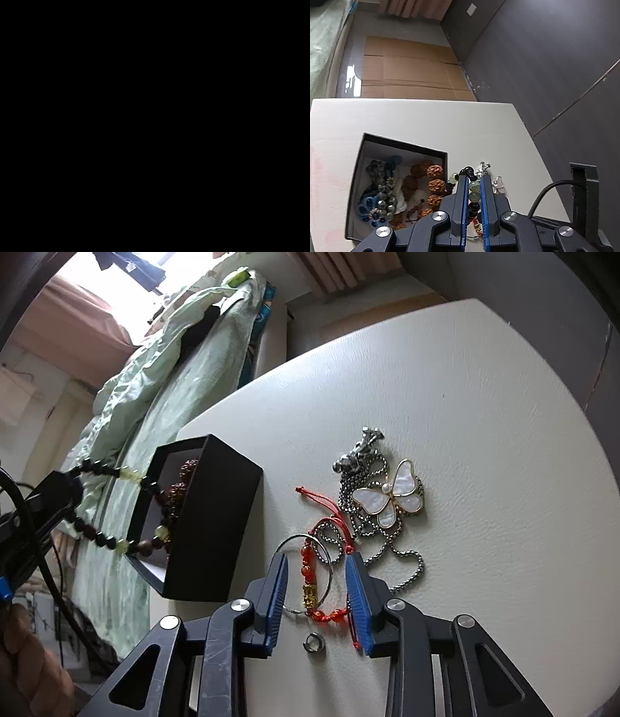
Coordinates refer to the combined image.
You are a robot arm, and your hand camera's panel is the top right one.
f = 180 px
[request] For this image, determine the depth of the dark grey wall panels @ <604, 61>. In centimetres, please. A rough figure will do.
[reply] Maybe 49 centimetres.
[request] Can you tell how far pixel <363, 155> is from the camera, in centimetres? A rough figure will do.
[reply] Looks like 19 centimetres.
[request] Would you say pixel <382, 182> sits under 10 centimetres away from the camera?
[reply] no
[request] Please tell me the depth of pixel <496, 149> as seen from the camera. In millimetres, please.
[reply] I'd say 337 millimetres.
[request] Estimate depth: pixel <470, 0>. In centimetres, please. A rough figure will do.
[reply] Roughly 116 centimetres.
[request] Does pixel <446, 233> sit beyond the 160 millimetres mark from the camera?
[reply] no
